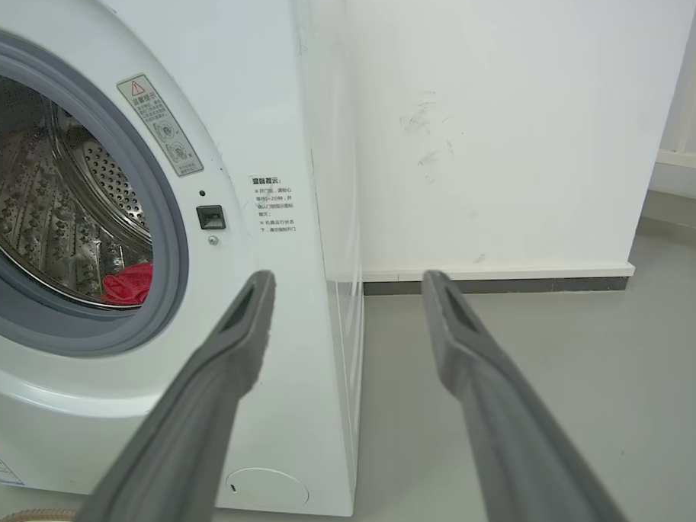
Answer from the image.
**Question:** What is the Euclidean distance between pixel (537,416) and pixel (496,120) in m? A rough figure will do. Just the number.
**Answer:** 0.86

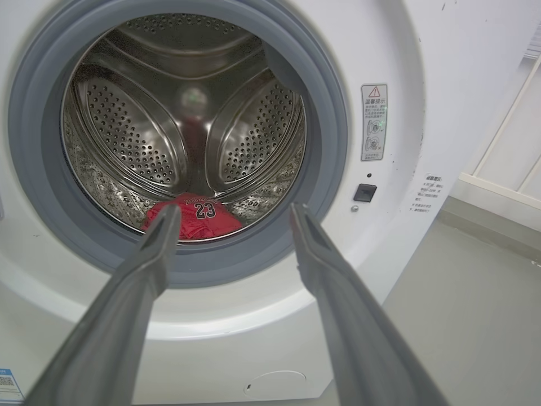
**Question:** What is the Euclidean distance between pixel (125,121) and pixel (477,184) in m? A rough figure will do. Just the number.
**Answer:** 1.76

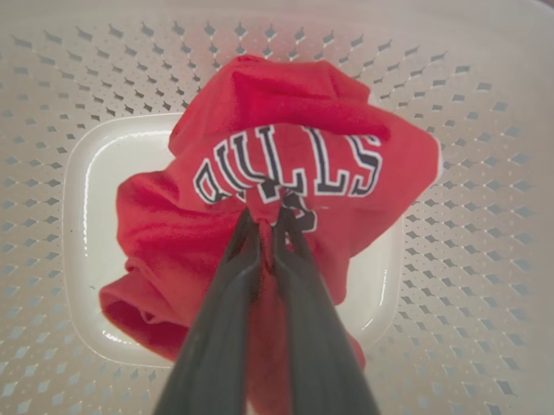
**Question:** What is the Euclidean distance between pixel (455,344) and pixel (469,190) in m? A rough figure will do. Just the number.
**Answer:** 0.10

